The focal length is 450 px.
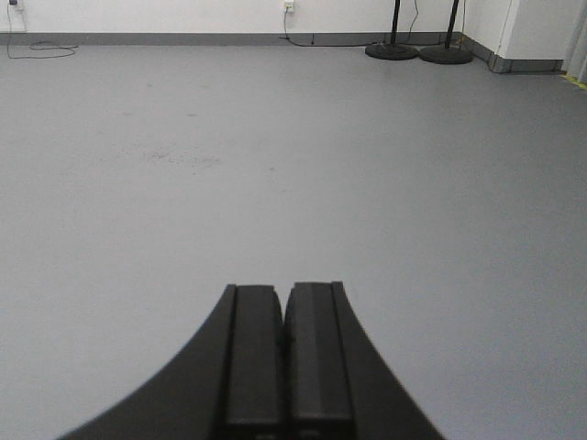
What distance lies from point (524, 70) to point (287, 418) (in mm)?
3423

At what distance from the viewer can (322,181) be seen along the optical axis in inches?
72.60

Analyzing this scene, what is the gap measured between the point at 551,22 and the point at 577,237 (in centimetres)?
189.1

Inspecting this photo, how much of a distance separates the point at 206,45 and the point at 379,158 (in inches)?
82.62

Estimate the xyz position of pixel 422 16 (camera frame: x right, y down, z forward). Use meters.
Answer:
(1.066, -1.401, 3.485)

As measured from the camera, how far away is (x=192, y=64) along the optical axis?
3.135 meters

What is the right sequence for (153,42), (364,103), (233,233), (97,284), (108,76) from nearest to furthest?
(97,284) → (233,233) → (364,103) → (108,76) → (153,42)

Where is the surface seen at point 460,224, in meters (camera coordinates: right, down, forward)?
(0.631, 0.086, 1.614)

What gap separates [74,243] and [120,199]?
27.5 cm

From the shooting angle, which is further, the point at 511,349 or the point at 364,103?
the point at 364,103

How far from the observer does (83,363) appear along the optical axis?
3.670 feet

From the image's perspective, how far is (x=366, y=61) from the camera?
10.596 feet

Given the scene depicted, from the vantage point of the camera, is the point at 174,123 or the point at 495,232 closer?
the point at 495,232

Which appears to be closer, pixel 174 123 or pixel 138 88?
pixel 174 123

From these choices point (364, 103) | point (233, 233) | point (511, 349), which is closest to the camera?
point (511, 349)

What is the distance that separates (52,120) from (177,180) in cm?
95.0

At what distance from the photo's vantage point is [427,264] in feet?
4.712

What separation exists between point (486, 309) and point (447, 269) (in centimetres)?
17.3

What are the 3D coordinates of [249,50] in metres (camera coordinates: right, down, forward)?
(-0.249, -1.127, 3.427)

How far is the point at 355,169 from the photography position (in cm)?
193.6

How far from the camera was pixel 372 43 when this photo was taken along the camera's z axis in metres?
3.567

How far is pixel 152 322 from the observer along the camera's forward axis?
1.228 m

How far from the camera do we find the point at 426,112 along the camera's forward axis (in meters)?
2.468
